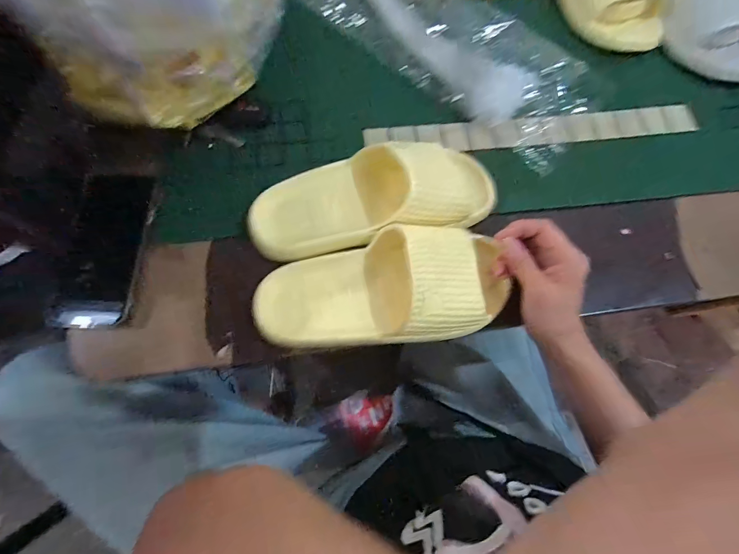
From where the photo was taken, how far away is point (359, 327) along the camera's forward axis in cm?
32.0

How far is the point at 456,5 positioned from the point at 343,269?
41.2cm

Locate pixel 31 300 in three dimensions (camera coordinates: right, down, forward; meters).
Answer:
(-0.311, 0.022, 0.320)

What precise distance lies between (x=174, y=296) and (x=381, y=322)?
0.670 ft

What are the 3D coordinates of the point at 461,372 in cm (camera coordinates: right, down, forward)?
(11.5, 11.9, 43.6)

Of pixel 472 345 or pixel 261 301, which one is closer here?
pixel 261 301

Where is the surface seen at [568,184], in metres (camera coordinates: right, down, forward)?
(0.226, -0.105, 0.395)

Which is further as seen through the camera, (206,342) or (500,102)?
(500,102)

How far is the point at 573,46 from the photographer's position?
1.540ft

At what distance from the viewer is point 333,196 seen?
1.159ft

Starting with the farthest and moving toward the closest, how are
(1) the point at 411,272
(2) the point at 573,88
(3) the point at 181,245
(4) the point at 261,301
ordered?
(2) the point at 573,88, (3) the point at 181,245, (4) the point at 261,301, (1) the point at 411,272

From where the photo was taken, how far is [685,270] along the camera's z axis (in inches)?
14.19

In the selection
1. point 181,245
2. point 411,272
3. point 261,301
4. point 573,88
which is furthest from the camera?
point 573,88

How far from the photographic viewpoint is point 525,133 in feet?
1.31

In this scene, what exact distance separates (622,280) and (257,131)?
44.2 cm

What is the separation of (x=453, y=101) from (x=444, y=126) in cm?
3.0

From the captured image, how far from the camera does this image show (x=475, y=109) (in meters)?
0.41

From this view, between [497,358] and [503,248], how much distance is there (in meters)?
0.17

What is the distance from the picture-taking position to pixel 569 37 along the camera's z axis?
47.1 centimetres

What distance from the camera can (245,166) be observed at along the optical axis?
1.259ft

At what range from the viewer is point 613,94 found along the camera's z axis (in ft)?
1.56

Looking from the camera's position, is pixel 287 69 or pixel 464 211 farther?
pixel 287 69

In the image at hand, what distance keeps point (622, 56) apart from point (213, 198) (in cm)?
54.0
